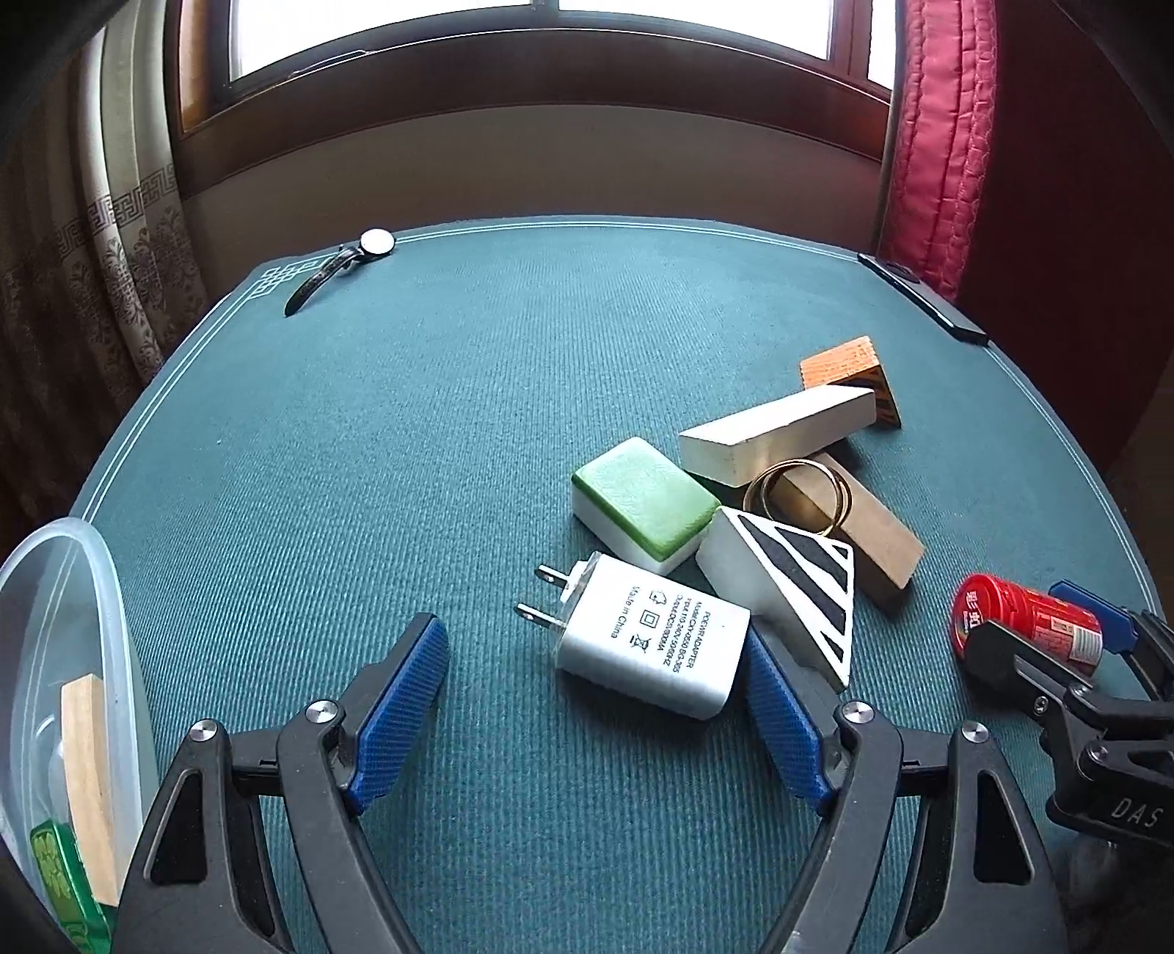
### A tool is carried from the white charger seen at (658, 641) straight over to the pale wooden block seen at (886, 548). Does it head right or left in the picture?
right

### If the frame were rotated by one half-turn, where would the white charger sit relative to the pale wooden block seen at (886, 548), left or right?
right

